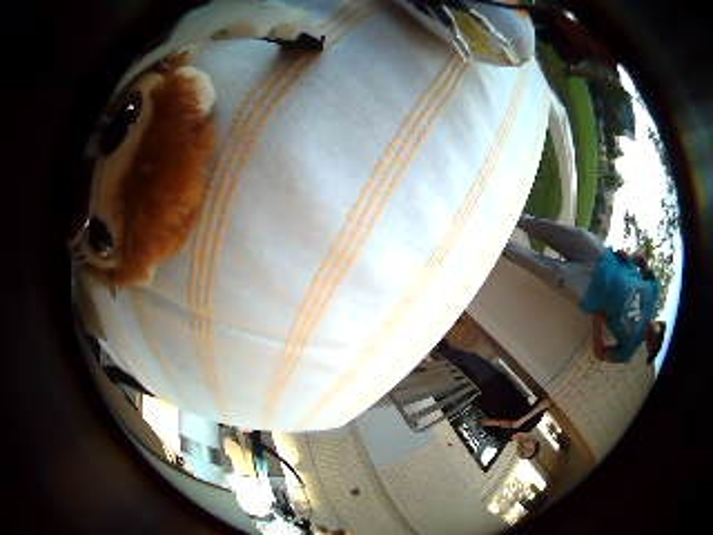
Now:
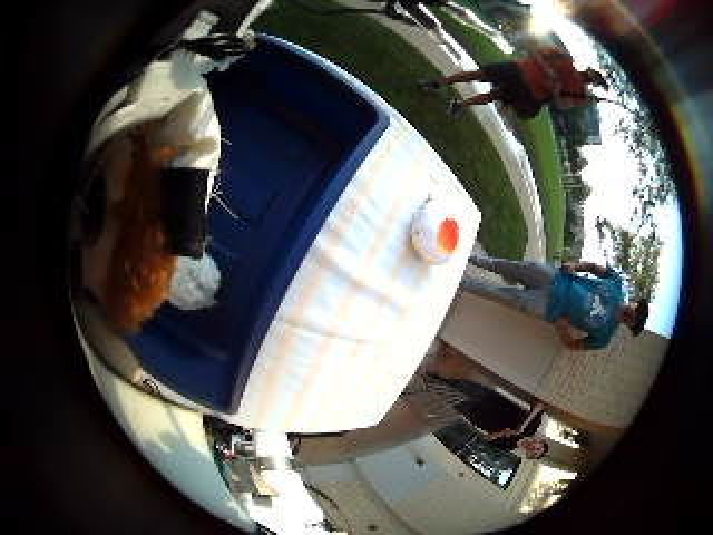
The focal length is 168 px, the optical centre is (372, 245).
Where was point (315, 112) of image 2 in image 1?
out of view
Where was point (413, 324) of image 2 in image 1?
[405, 295]
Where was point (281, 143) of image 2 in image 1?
out of view
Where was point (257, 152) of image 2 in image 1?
out of view
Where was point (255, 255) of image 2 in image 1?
out of view
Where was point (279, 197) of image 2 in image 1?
out of view
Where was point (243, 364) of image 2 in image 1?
moved
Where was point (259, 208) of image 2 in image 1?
out of view
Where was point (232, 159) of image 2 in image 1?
out of view
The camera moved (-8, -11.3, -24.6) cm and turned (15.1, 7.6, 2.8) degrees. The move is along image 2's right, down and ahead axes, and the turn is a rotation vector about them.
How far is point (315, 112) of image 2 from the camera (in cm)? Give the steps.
In image 1: out of view, so can't triangulate
Depth ~ 16.7 cm
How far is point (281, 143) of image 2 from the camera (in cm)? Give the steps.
In image 1: out of view, so can't triangulate
Depth ~ 17.9 cm
